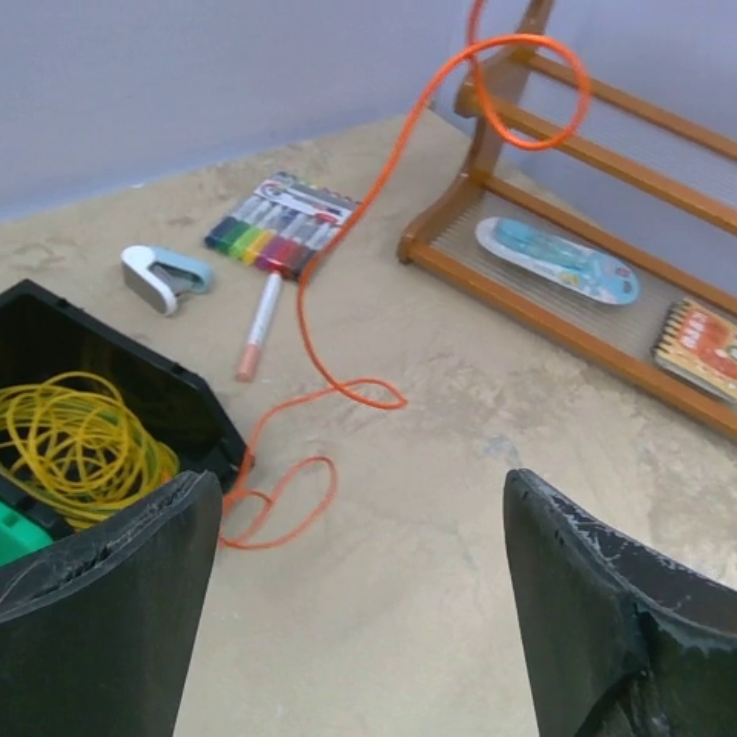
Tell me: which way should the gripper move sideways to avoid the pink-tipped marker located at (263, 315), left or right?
right
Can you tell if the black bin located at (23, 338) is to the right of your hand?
no
